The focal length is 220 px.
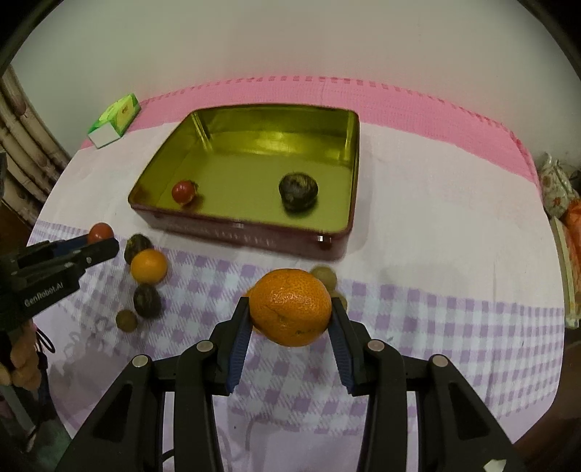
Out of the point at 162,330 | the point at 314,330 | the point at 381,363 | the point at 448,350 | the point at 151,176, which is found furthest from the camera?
the point at 151,176

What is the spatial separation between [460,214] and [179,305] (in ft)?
1.08

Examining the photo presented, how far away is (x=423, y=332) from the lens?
0.16 metres

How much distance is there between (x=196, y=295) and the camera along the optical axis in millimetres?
200

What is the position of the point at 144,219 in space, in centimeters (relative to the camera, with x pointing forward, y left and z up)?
(22.2, 16.9, 3.2)

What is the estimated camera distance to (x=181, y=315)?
0.630 ft

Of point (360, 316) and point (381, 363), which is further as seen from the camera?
point (360, 316)

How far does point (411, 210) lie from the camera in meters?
0.22

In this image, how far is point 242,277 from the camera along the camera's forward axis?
0.668 ft

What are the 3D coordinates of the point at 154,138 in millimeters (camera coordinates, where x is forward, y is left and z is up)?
(330, 253, 203)

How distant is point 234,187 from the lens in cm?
25.1

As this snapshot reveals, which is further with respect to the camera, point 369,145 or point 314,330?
point 369,145

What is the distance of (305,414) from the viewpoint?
145 mm

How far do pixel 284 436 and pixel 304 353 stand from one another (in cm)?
8.0

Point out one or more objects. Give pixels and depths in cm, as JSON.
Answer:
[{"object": "tin", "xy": [254, 152], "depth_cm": 27.5}]

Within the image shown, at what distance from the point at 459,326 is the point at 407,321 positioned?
0.06 metres

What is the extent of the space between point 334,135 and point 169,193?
231mm

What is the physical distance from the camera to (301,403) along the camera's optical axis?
150mm
